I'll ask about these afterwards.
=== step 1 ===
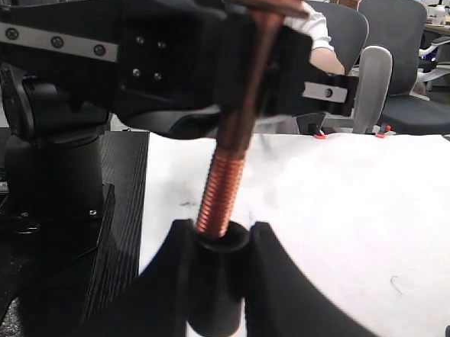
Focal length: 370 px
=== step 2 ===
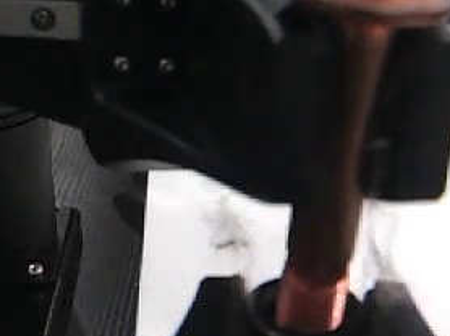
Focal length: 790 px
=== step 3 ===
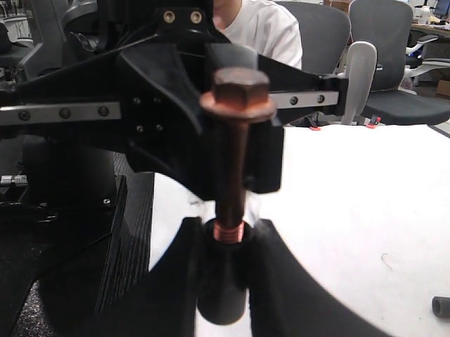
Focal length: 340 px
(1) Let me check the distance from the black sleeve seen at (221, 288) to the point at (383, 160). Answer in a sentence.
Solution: I get 56.0 cm.
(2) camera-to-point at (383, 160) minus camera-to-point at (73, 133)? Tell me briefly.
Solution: Roughly 44.9 cm farther from the camera.
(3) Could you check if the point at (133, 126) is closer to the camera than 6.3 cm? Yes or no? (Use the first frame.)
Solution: No
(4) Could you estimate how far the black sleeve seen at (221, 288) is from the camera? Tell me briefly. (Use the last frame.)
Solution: 10.8 cm from the camera.
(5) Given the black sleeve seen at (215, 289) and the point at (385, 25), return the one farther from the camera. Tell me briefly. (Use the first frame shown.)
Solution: Farther: the point at (385, 25)
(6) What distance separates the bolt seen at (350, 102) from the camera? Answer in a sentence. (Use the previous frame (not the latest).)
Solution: The depth is 9.1 cm.
